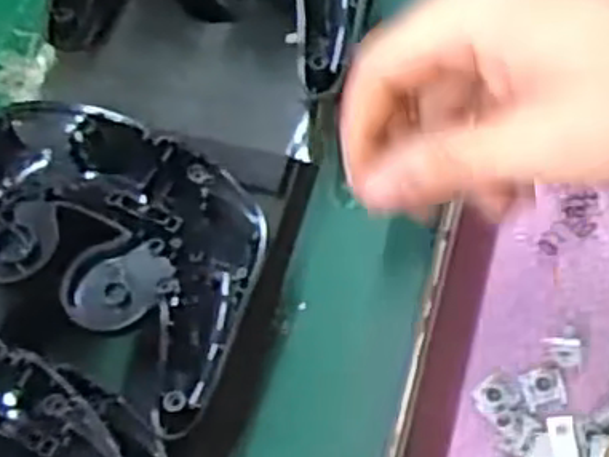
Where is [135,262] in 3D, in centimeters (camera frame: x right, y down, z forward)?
(-6.3, 1.3, 35.3)

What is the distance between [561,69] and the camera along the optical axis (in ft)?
0.920

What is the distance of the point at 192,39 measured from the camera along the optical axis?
16.14 inches

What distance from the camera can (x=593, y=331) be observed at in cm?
44.3

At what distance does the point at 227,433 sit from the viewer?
14.59 inches

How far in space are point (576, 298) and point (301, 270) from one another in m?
0.153

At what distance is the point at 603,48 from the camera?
0.924 ft

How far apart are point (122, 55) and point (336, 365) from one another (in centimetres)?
16.5

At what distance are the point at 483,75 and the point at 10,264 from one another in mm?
189

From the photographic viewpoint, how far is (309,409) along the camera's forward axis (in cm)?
37.4

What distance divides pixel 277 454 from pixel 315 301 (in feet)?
0.213

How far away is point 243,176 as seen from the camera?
0.381 m

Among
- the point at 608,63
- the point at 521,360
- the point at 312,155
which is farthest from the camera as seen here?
the point at 521,360

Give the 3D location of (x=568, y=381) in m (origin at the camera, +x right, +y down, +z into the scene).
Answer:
(0.130, 0.075, 0.439)

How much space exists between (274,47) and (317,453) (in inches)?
6.81

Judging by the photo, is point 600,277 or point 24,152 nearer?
point 24,152

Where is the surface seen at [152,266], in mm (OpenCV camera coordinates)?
(-56, 14, 352)

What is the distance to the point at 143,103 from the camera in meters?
0.406

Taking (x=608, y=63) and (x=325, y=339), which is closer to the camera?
(x=608, y=63)

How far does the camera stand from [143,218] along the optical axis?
1.272 feet

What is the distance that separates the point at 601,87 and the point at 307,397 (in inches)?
6.90

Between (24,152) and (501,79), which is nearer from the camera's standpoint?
(501,79)

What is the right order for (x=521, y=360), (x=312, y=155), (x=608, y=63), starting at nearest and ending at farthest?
(x=608, y=63), (x=312, y=155), (x=521, y=360)
